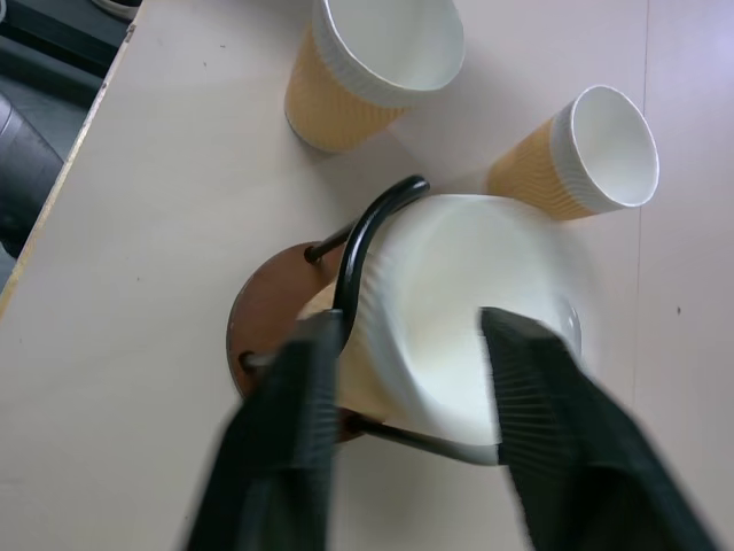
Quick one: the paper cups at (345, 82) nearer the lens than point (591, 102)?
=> Yes.
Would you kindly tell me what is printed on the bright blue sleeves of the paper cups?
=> The sleeves on the paper cups are actually tan and ridged, not bright blue.
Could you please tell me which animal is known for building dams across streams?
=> Beavers are known for building dams across streams.
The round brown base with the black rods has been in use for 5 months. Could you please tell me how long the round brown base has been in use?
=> 5 months
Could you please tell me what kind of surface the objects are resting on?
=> A pale, flat tabletop
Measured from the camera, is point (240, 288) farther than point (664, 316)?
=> No.
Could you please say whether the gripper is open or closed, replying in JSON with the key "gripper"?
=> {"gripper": "open"}
